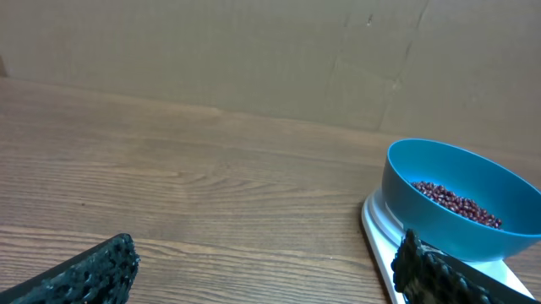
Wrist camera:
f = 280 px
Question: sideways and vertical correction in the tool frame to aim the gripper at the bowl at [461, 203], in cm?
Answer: Move 24.4 centimeters right and 13.9 centimeters down.

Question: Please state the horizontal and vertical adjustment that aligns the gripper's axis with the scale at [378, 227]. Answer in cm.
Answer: It's 12.6 centimeters right and 14.9 centimeters down.

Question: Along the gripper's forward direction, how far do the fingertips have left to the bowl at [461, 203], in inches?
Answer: Estimated 8.5 inches.

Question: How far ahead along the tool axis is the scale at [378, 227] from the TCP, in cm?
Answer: Around 18.1 centimeters forward.

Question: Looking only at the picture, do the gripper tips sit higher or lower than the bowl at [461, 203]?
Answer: The gripper tips are lower in the picture.

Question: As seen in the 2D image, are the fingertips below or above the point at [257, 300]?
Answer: In the 2D image, the fingertips are above the point at [257, 300].

